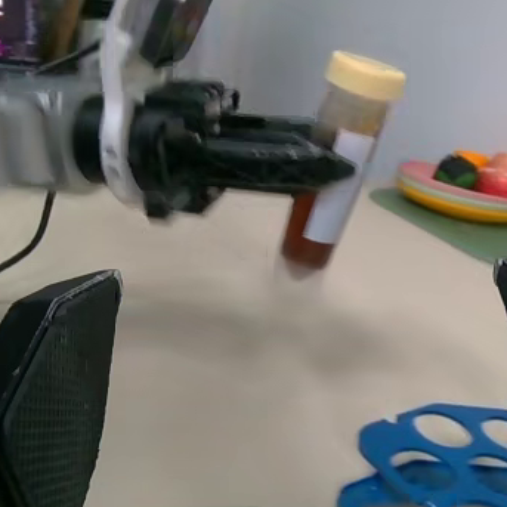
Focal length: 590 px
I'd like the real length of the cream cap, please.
0.041m
